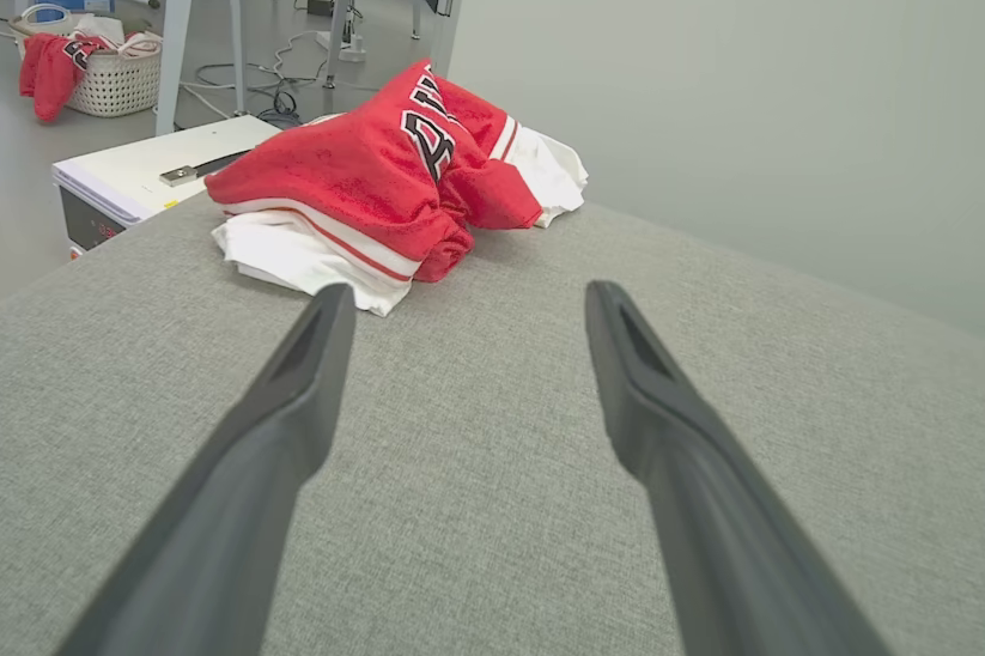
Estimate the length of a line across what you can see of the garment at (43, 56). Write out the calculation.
Physical span ~ 13.4 cm
Endpoints: (25, 42), (77, 83)
Apparent span = sqrt((77 - 25)**2 + (83 - 42)**2) = 66 px
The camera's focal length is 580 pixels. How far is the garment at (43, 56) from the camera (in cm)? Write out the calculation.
Distance = focal length * physical span / apparent span = 580 * 13.4 / 66 = 117.8 cm
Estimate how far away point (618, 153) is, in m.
0.706
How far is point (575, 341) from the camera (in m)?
0.322
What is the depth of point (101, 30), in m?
1.244
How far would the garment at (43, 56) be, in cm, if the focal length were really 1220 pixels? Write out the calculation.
Distance = focal length * physical span / apparent span = 1220 * 13.4 / 66 = 247.7 cm
